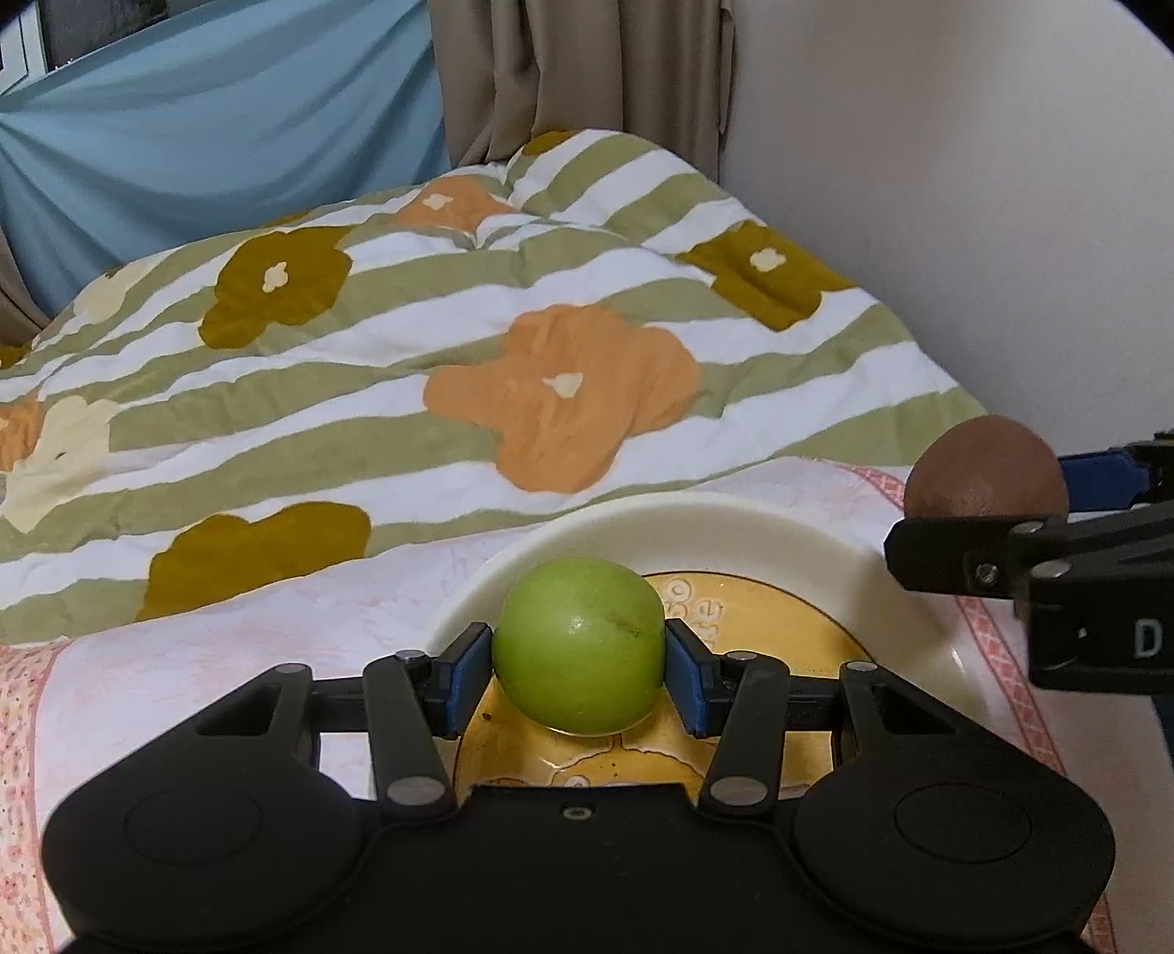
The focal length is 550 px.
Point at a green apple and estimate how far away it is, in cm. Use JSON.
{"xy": [580, 627], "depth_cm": 13.1}
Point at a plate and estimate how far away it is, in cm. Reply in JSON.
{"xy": [760, 577], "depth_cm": 20.0}
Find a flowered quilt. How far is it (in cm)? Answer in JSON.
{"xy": [564, 326], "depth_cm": 59.2}
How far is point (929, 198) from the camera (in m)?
0.625
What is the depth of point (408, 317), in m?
0.589
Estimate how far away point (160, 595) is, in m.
0.408
